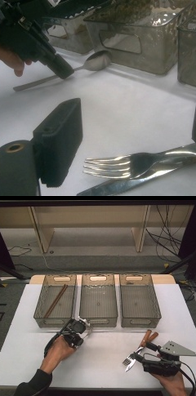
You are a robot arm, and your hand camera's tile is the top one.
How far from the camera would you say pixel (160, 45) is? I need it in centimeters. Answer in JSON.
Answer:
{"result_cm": 22.6}
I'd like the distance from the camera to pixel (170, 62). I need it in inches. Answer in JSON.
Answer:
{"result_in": 9.9}
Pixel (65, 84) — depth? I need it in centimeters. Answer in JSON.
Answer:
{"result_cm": 31.1}
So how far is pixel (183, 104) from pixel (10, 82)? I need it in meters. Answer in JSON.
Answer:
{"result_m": 0.319}
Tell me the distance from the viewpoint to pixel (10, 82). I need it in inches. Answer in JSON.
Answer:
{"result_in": 14.5}
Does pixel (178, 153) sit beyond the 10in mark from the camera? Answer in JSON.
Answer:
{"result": false}
